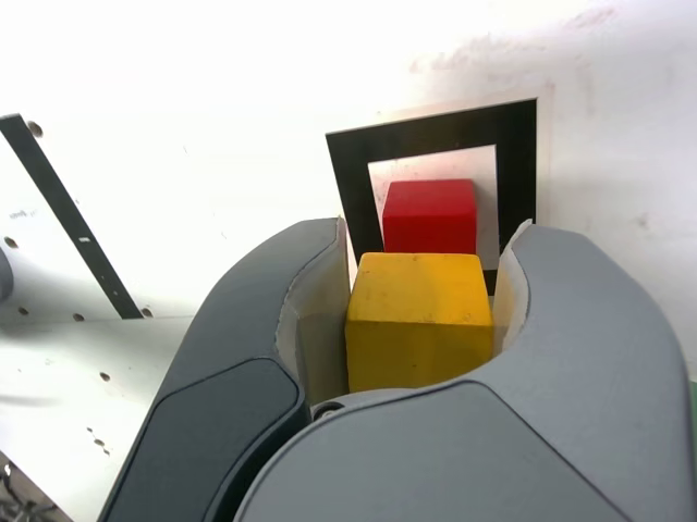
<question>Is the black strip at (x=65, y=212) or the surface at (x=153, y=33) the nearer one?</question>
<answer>the surface at (x=153, y=33)</answer>
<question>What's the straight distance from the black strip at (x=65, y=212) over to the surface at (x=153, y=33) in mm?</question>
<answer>136 mm</answer>
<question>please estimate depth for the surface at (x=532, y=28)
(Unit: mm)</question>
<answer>170 mm</answer>
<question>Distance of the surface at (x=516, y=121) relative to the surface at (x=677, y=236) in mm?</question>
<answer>100 mm</answer>
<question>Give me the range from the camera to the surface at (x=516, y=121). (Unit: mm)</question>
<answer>190 mm</answer>
